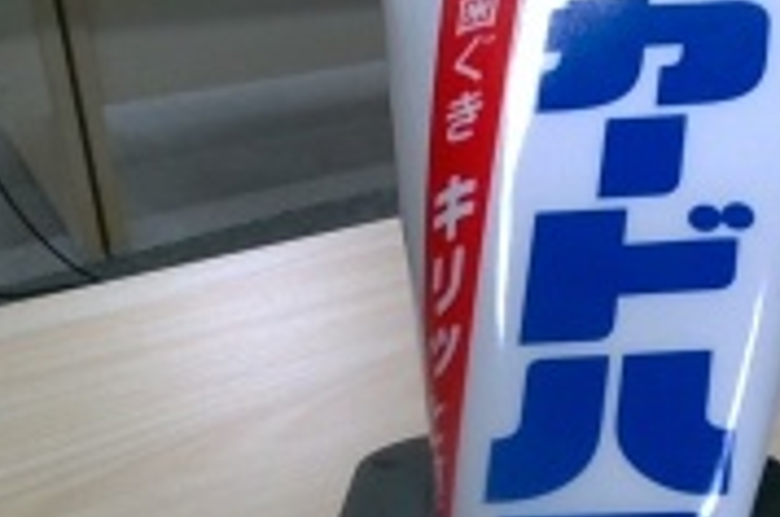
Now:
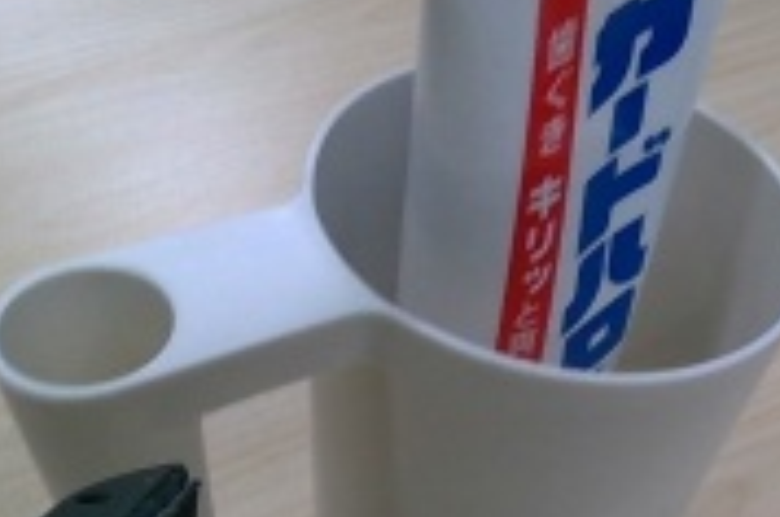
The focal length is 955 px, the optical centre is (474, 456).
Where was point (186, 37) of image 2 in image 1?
[221, 423]
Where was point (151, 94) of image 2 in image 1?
[177, 501]
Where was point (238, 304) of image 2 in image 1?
out of view
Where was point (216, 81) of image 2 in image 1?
[246, 481]
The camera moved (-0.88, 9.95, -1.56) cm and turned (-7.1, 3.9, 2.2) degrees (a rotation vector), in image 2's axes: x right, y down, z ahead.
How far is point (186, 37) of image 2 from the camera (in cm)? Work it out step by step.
Match in image 1: (221, 423)
Lens distortion: small
Without the rotation = (221, 423) rotated by (7.1, -3.9, -2.2) degrees = (143, 313)
Shift in y = 313 - 37 = 276 px
Pixels from centre = 313 - 456 = -143 px
Depth = (focal length × move down - pixels from centre × move ahead) / shift = (955 × 9.95 - (-143) × (-1.56)) / 276 = (9502.25 - 223.08) / 276 = 9279.17 / 276 = 33.6 cm
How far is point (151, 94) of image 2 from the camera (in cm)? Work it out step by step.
Match in image 1: (177, 501)
Lens distortion: small
Without the rotation = (177, 501) rotated by (7.1, -3.9, -2.2) degrees = (103, 395)
Shift in y = 395 - 94 = 301 px
Pixels from centre = 395 - 456 = -61 px
Depth = (focal length × move down - pixels from centre × move ahead) / shift = (955 × 9.95 - (-61) × (-1.56)) / 301 = (9502.25 - 95.16) / 301 = 9407.09 / 301 = 31.3 cm
